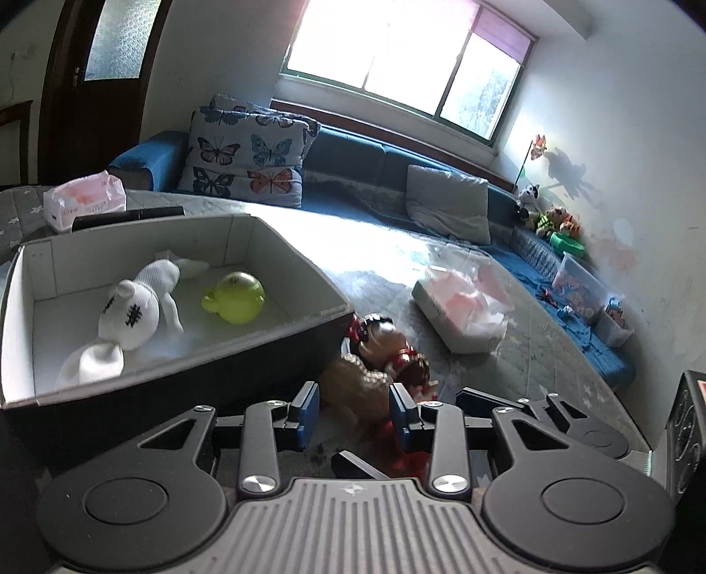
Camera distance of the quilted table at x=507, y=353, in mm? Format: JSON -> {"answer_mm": 439}
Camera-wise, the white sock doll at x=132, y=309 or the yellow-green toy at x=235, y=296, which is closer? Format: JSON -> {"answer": "white sock doll"}
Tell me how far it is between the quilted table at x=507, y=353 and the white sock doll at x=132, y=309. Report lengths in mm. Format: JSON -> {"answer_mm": 460}
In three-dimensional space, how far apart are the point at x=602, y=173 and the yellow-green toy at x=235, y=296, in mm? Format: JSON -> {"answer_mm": 2516}
